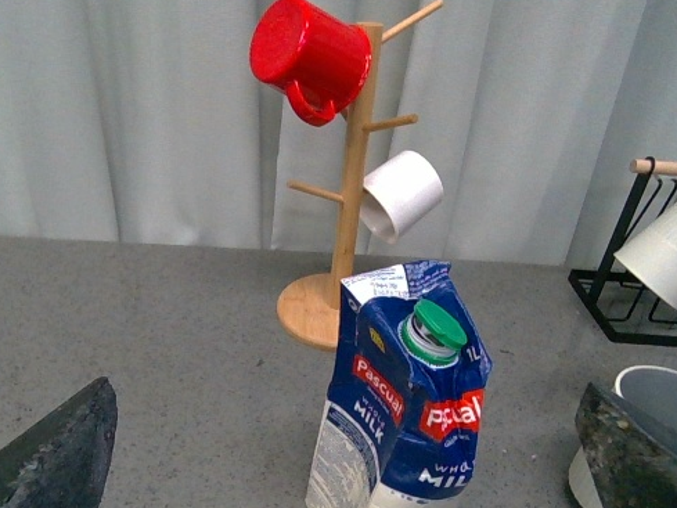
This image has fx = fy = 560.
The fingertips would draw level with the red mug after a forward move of 35.2 cm.
